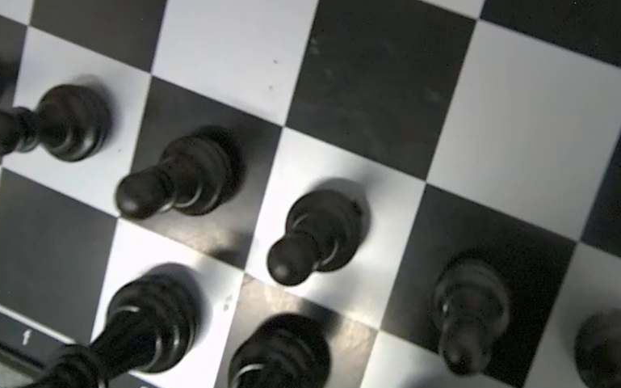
How far away does the spot at (207, 387) sit from the point where this was shot? Give it in m. A rough figure will do.

0.13

How far away does the spot at (476, 110) sit from the point where this was shot? Give it in m. A rough figure will do.

0.10

How far away does the spot at (398, 249) sit from the point where this was shot? Give it in m. A rough figure will do.

0.11

How far away does the spot at (375, 75) sit from the point where this was shot? Give it in m. A rough figure will do.

0.11

How far away does the spot at (595, 267) sit from the point where this was shot? Give it in m. A rough figure will do.

0.10

How far away does the spot at (123, 90) sit from the point where this was shot? Give it in m. A rough figure will do.

0.13

